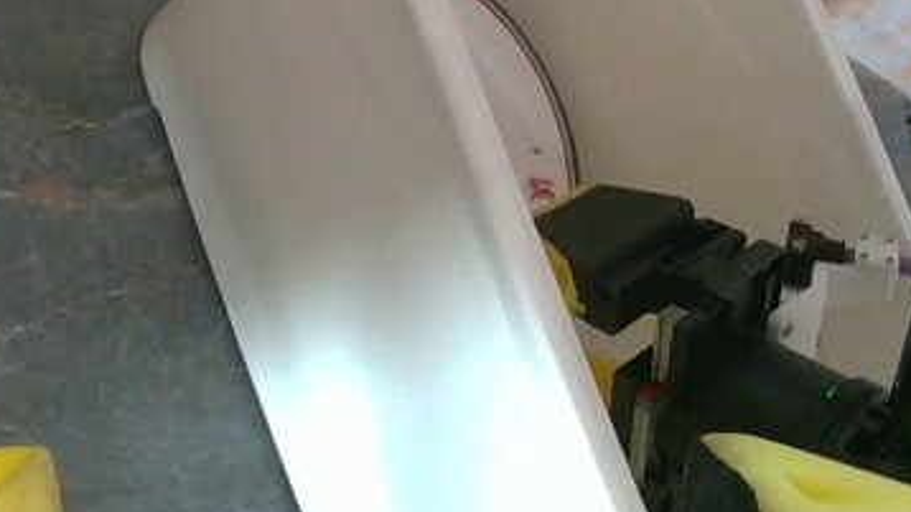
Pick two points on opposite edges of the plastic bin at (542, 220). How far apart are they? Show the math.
Actual size ≈ 26.5 cm
Opposite edges: (237, 331), (864, 104)
Size in the image = √((864 − 237)² + (331 − 104)²) = 667 px
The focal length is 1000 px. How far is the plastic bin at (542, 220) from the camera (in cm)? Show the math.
Depth = focal length × actual size / size in the image = 1000 × 26.5 / 667 = 39.7 cm
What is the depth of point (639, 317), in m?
0.336
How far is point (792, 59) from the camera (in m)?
0.411
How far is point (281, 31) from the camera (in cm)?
32.9
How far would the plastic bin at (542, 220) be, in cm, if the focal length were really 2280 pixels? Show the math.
Depth = focal length × actual size / size in the image = 2280 × 26.5 / 667 = 90.6 cm
